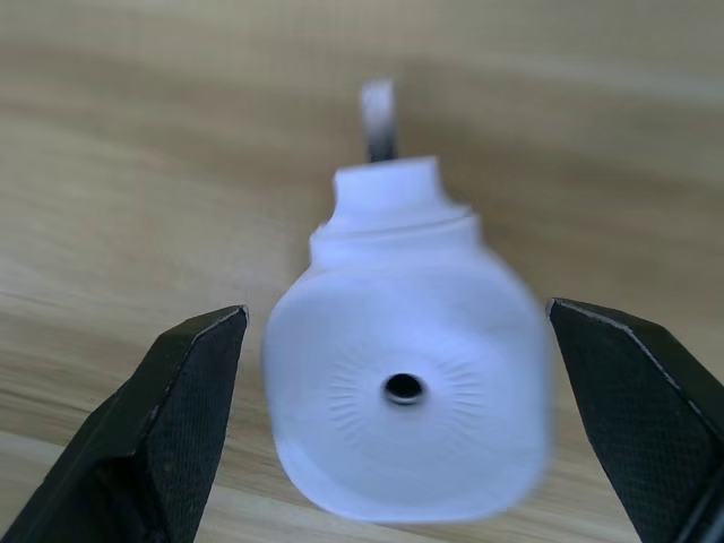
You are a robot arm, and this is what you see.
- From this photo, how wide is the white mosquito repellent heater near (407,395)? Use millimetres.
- ~48 mm
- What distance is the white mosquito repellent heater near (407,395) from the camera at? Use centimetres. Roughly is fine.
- ~9 cm
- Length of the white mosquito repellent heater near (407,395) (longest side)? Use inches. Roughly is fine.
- ~3 in
